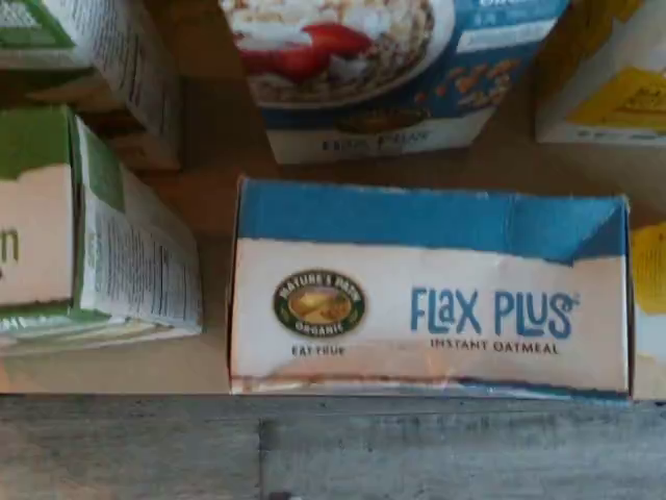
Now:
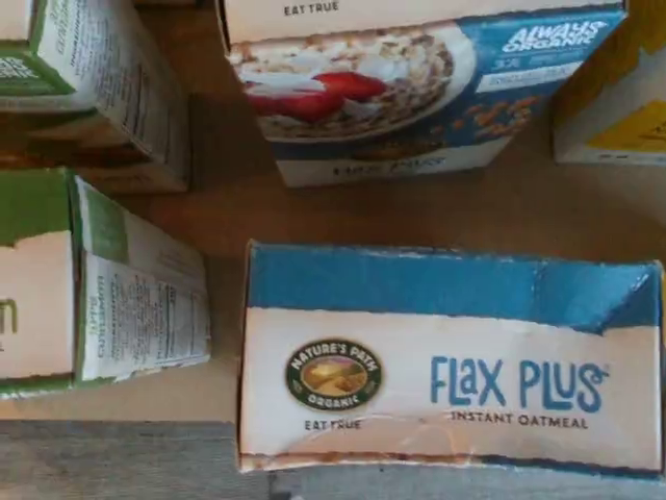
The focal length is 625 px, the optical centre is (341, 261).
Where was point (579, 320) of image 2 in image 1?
[550, 252]
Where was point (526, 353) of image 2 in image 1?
[500, 284]
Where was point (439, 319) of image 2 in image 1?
[420, 251]
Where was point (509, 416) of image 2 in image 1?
[484, 342]
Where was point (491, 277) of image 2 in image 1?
[468, 212]
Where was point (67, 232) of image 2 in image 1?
[66, 166]
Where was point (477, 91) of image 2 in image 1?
[457, 50]
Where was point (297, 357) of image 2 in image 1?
[284, 287]
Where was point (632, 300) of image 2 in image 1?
[600, 232]
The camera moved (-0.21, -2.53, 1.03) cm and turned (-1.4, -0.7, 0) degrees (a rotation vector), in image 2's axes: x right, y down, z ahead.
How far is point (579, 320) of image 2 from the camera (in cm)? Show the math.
Match in image 1: (550, 252)
Lens distortion: small
Corrected for the turn = (550, 252) rotated by (1.4, 0.7, 0) degrees = (559, 237)
Disparity in y = 237 − 320 = -83 px
Pixels from centre = 237 − 261 = -24 px
Depth = (focal length × move down − pixels from centre × move ahead) / disparity = (625 × (-2.53) − (-24) × 1.03) / (-83) = (-1581.25 − (-24.72)) / (-83) = -1556.53 / (-83) = 18.8 cm
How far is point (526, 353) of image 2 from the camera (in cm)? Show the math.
Match in image 1: (500, 284)
Lens distortion: small
Corrected for the turn = (500, 284) rotated by (1.4, 0.7, 0) degrees = (508, 269)
Disparity in y = 269 − 353 = -84 px
Pixels from centre = 269 − 261 = 8 px
Depth = (focal length × move down − pixels from centre × move ahead) / disparity = (625 × (-2.53) − 8 × 1.03) / (-84) = (-1581.25 − 8.24) / (-84) = -1589.49 / (-84) = 18.9 cm
